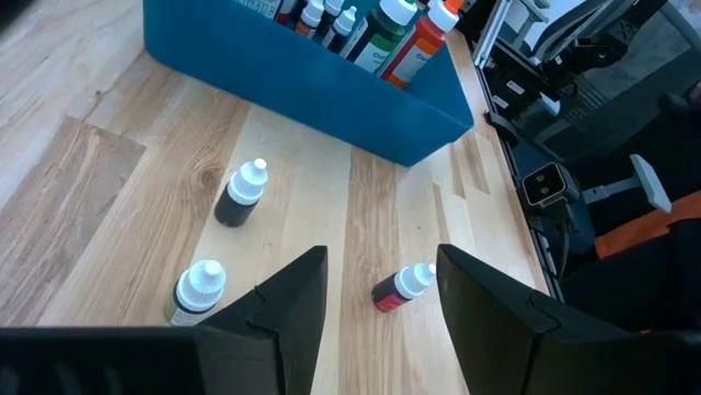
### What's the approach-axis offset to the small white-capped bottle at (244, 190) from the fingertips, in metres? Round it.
Around 0.08 metres

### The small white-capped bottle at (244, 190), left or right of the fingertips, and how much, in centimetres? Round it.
7 centimetres left

